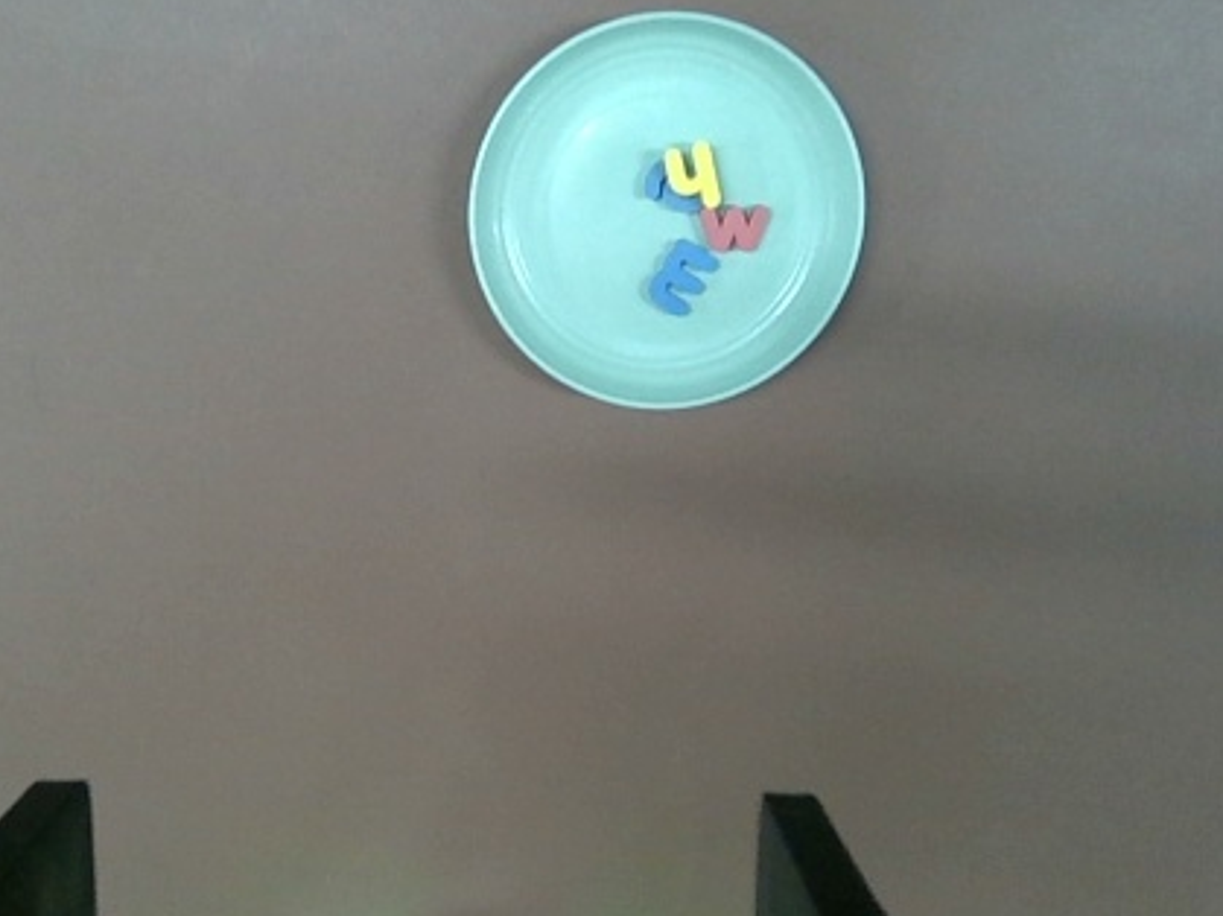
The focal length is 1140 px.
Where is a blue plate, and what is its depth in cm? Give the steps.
Location: (570, 240)
Endpoints: (666, 13), (666, 406)
Apparent size = 406 - 13 = 393 px
True size ≈ 19.9 cm
Depth = focal length × true size / apparent size = 1140 × 19.9 / 393 = 57.7 cm
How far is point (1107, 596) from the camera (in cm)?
64.0
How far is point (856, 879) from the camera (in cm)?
12.6
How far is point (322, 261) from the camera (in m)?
0.612
